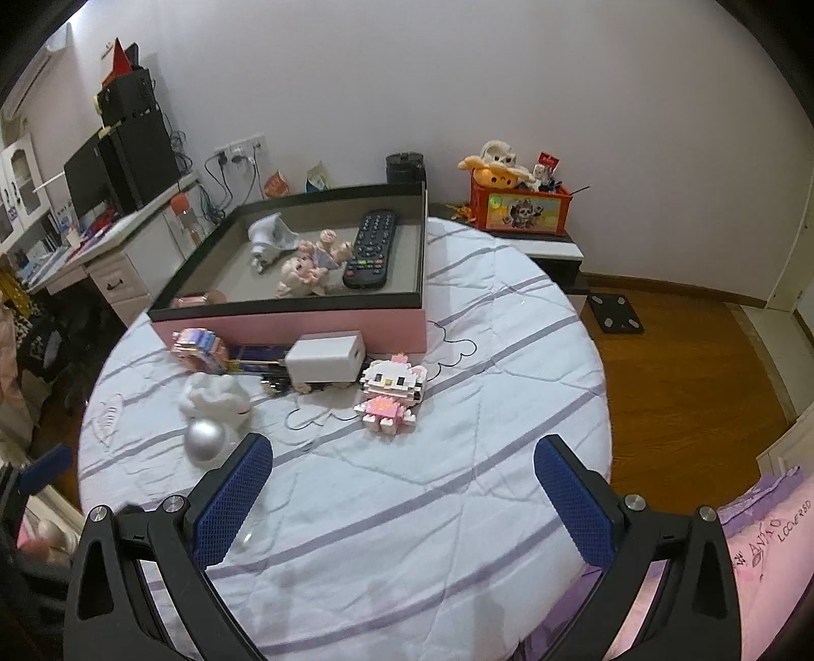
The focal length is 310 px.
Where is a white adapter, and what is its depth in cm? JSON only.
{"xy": [325, 363], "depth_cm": 21.3}
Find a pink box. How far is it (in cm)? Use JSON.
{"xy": [284, 307], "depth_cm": 22.9}
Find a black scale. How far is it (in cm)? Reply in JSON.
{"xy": [615, 313], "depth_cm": 122.6}
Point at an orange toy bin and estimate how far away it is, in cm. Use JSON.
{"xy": [518, 210], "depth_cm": 90.4}
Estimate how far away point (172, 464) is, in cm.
19.5
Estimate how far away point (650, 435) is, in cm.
84.8
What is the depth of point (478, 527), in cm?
16.0
